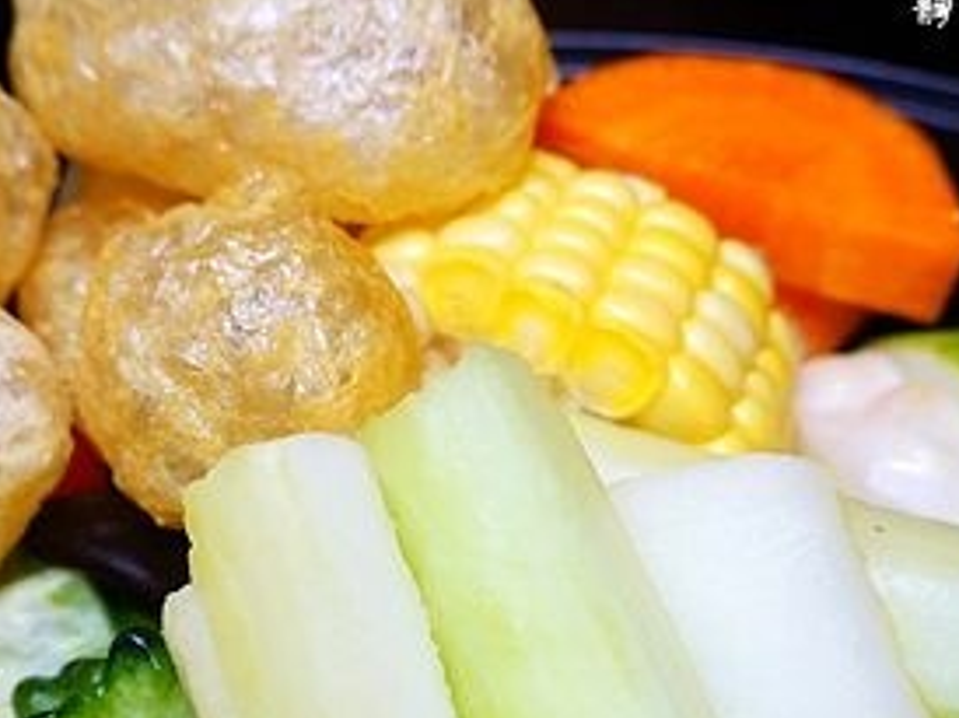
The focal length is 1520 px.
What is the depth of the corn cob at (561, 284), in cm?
17.8
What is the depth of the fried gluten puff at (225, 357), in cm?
17.0
